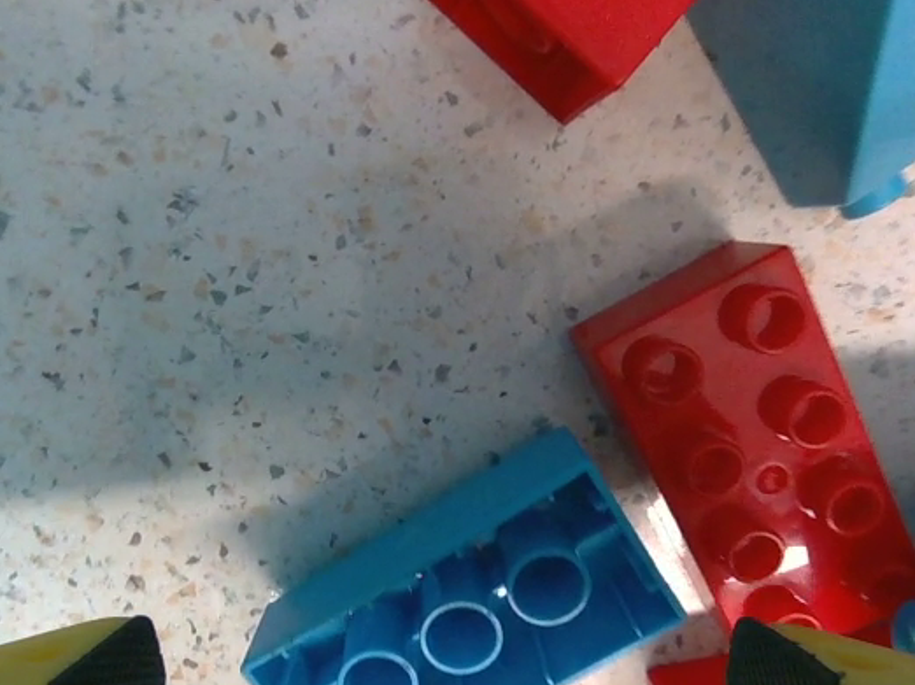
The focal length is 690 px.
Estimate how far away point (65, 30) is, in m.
0.10
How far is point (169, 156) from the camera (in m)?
0.11
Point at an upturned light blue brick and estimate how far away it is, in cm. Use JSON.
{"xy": [461, 642], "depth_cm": 11.0}
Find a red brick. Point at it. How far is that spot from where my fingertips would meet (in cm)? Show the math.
Where the fingertips would meet: at (443, 656), depth ≈ 9.3 cm
Red brick: at (751, 435), depth ≈ 10.2 cm
Forward = object depth - fingertip depth = 10.2 - 9.3 = 0.9 cm
Right of the fingertips ≈ 4.6 cm
Down from the fingertips ≈ -3.0 cm
Total distance = √(forward² + right² + down²) = √(0.9² + 4.6² + (-3.0)²) = 5.6 cm
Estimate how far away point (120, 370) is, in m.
0.12
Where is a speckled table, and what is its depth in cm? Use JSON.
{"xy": [135, 249], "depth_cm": 11.3}
